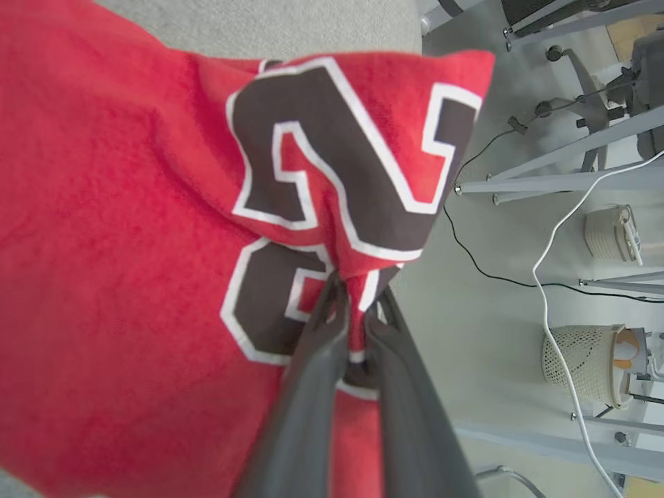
Depth-wise, the surface at 537,129 or the surface at 523,294: which comes first? surface at 523,294
I'm wondering how far the surface at 282,29 is from the surface at 442,302. Use millimeters. 899
Of the surface at 442,302 and the surface at 282,29, which lies nearer to the camera? surface at 282,29
Tell me how far into the scene the surface at 462,189 sits, measured from the camera. Use millimeters. 1073
How far from the surface at 523,294 is the surface at 456,262? Use millimeters. 445
In this picture, how far from the camera is the surface at 386,21? Use millimeters. 289
How far does the camera sit from the surface at 456,262? Use millimeters. 1049
